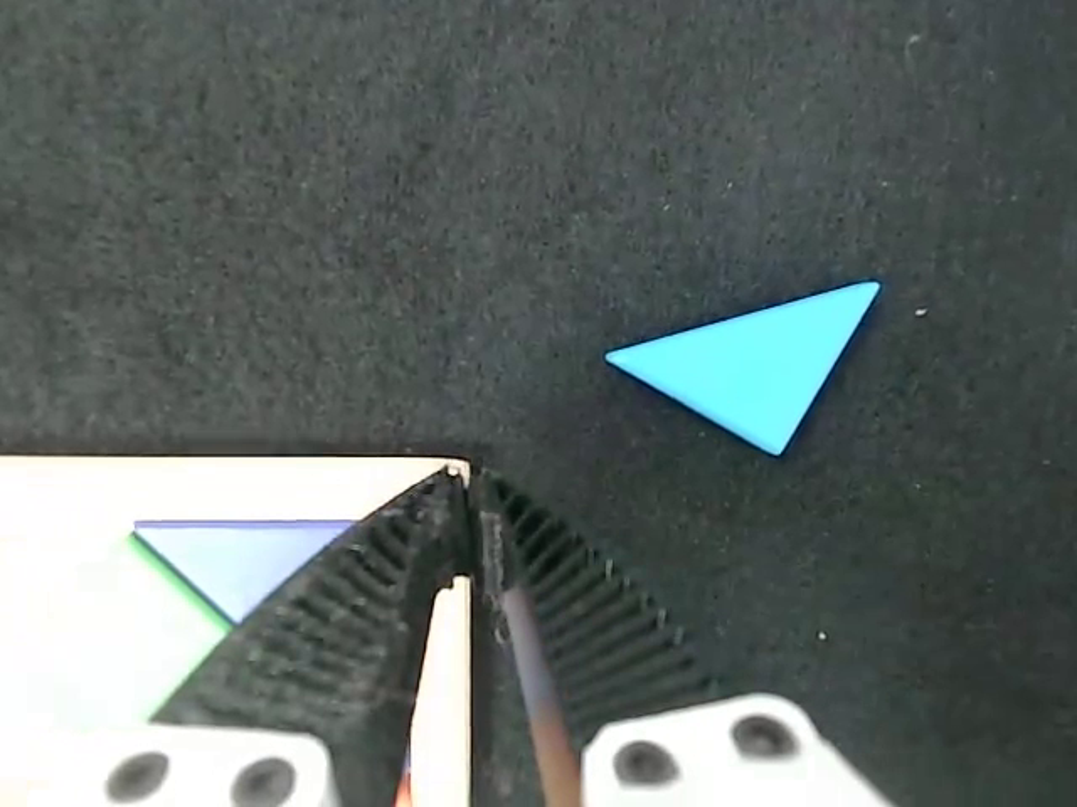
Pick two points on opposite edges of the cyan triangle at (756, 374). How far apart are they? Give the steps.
Real span ≈ 2.6 cm
Opposite edges: (740, 314), (779, 454)
Span in pixels = √((779 − 740)² + (454 − 314)²) = 145 px
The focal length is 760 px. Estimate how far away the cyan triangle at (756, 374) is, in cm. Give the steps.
Distance = focal length × real span ÷ span in pixels = 760 × 2.6 ÷ 145 = 13.6 cm
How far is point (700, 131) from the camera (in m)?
0.135
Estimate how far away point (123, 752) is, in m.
0.072
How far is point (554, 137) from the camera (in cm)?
13.5
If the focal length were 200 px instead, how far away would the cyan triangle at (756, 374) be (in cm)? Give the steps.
Distance = focal length × real span ÷ span in pixels = 200 × 2.6 ÷ 145 = 3.6 cm
